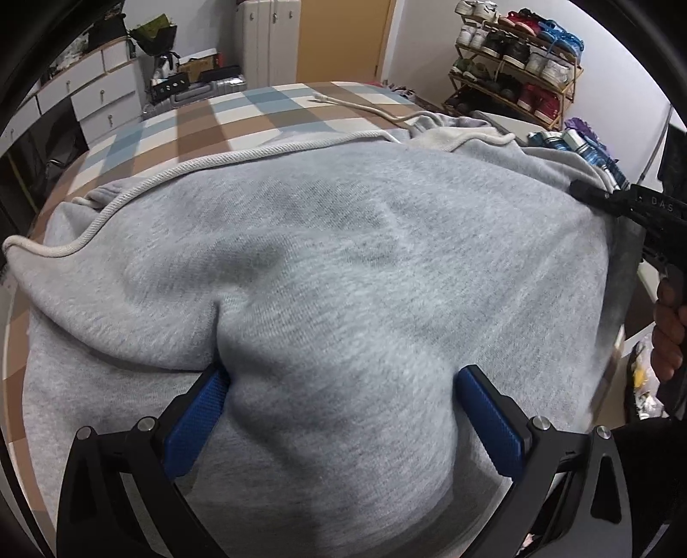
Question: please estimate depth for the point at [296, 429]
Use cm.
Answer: ~7.7 cm

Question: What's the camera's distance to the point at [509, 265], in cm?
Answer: ~12.6 cm

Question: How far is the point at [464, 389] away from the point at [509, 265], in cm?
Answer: ~7.5 cm

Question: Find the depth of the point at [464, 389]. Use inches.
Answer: ~3.8 in

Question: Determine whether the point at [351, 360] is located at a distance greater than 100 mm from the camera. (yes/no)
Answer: no

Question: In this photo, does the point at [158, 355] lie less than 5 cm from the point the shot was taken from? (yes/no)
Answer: no

